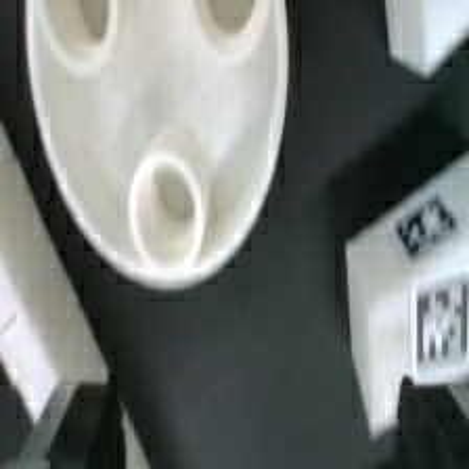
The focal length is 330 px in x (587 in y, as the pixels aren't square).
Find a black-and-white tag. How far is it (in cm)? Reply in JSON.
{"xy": [430, 222], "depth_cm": 14.8}
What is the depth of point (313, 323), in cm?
17.8
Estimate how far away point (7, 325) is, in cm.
15.3
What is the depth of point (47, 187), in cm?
17.1
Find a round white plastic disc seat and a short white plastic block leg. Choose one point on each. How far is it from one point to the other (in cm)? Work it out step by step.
Round white plastic disc seat: pixel (112, 84), depth ≈ 15.1 cm
Short white plastic block leg: pixel (407, 273), depth ≈ 14.1 cm
Gap across the image ≈ 13.7 cm
Depth gap = 15.1 − 14.1 = 1.0 cm
Straight-line distance = √(gap across the image² + depth gap²) = √(13.7² + 1.0²) = 13.7 cm
